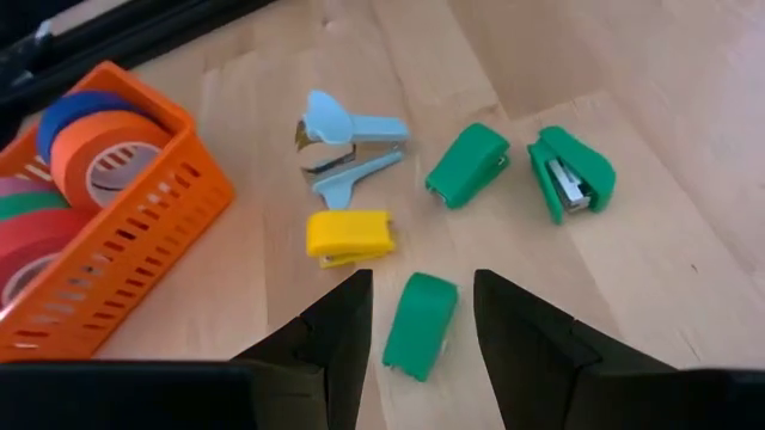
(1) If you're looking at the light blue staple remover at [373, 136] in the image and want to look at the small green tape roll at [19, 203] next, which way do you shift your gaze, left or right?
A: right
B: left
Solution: B
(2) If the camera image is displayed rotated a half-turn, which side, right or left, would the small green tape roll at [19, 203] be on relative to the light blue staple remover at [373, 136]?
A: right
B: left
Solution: A
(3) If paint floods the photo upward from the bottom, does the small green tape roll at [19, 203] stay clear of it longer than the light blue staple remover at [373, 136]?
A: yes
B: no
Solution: B
